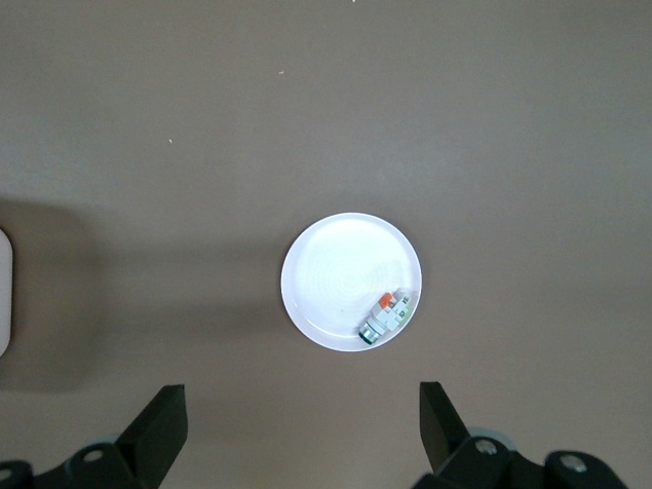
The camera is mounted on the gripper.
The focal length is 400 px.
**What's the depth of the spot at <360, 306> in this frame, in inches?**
about 21.2 inches

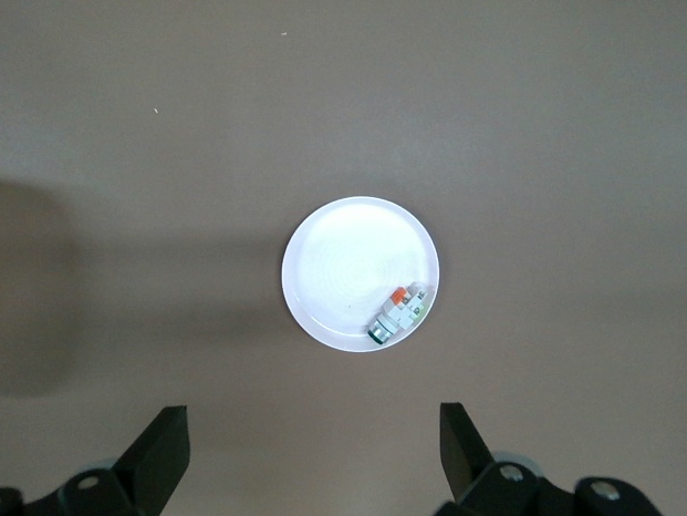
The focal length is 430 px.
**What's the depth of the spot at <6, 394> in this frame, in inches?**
about 20.3 inches

